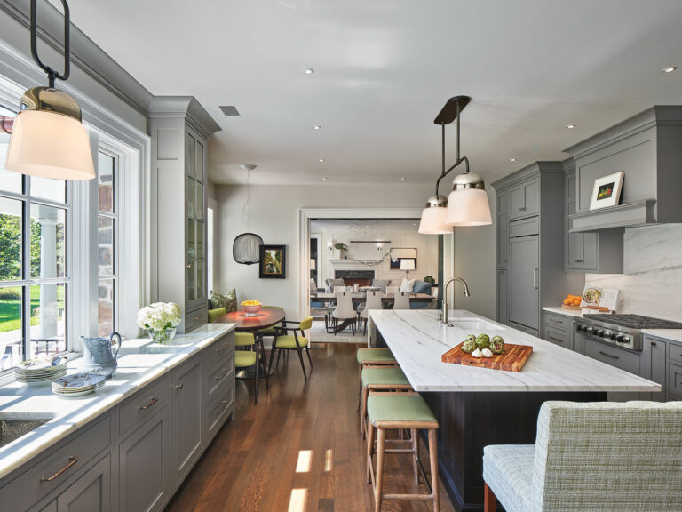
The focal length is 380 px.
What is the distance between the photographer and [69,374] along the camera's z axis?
1.80m

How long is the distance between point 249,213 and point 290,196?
2.42 ft

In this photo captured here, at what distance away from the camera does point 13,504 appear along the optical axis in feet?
3.53

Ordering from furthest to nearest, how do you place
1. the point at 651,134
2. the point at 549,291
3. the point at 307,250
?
the point at 307,250
the point at 549,291
the point at 651,134

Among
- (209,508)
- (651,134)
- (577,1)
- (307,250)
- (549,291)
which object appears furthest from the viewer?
(307,250)

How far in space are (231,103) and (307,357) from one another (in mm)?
3756

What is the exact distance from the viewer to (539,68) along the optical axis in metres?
2.37

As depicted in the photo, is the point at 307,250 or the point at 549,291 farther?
the point at 307,250

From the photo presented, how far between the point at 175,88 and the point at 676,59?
316 cm

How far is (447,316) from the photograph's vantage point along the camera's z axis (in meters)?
3.31

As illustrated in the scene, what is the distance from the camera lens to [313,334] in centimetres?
744

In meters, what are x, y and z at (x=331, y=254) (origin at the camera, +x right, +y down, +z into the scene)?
(-0.27, -0.04, 10.93)

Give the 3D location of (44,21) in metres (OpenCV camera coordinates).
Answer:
(-1.41, -1.12, 1.82)

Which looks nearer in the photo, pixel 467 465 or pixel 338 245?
pixel 467 465

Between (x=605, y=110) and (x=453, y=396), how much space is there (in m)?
2.56

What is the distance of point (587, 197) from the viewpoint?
12.6 feet

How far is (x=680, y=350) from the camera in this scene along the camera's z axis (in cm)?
278

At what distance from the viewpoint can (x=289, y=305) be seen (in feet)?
20.1

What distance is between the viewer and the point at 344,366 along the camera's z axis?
5102 mm

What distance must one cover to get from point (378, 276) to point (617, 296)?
7213mm

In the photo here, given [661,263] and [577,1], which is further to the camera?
[661,263]

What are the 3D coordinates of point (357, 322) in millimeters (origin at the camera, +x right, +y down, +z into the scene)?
(383, 1543, 8875)

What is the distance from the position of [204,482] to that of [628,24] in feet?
11.4
